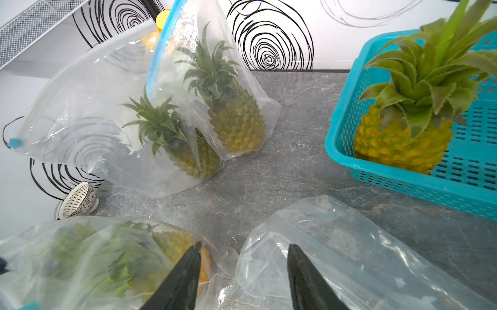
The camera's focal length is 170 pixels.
gap fingertips the blue zip strip at pixel (x=171, y=21) - 11.1 inches
the pineapple at pixel (x=237, y=121) distance from viewpoint - 13.4 inches
the pineapple at pixel (x=237, y=121) left/right of gripper - left
gripper lateral delta to the bag at pixel (x=378, y=276) - 7.1 inches right
EE-frame vertical error the bag at pixel (x=378, y=276) - 6.1 inches down
